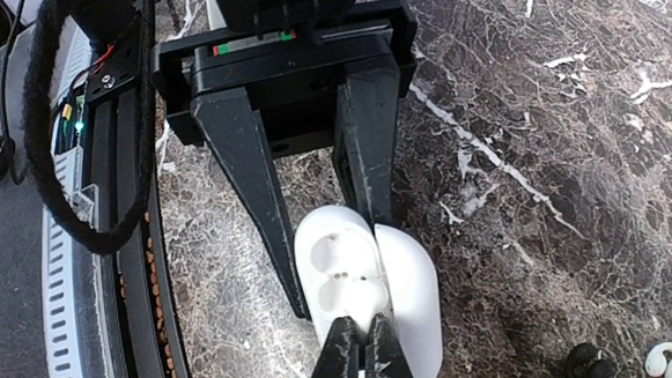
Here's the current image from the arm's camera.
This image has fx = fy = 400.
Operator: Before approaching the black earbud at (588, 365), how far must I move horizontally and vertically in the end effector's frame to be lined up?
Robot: Aligning the claw with the black earbud at (588, 365) in gripper coordinates takes 116 mm right and 86 mm down.
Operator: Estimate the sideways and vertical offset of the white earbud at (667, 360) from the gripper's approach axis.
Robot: To center the white earbud at (667, 360) on the tool axis, the gripper moves 170 mm right and 89 mm down.
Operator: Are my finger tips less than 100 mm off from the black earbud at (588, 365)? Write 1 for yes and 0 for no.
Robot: 0
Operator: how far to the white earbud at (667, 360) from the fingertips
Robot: 193 mm.
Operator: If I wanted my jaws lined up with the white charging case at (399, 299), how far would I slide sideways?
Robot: About 11 mm right.
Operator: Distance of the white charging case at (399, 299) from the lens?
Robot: The white charging case at (399, 299) sits about 100 mm away.
